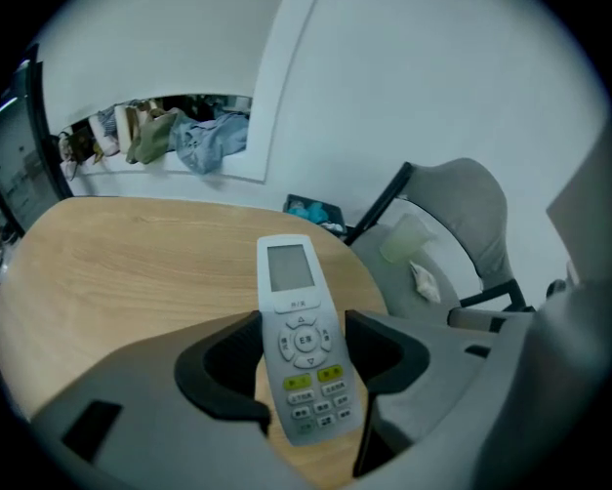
The white remote control at (296,330) has a depth from the camera of 3.4 inches.
Point (278,209) appears at a camera distance of 30.9 inches.
Along the camera's viewing axis, point (308,176) is 25.5 inches out.
From the viewpoint of this photo, point (317,325) is 3.6 inches away.
Seen from the camera, point (302,298) lies at a depth of 4.0 inches.
Of the two, point (225,128) and point (425,306), the one nearest the camera is point (425,306).
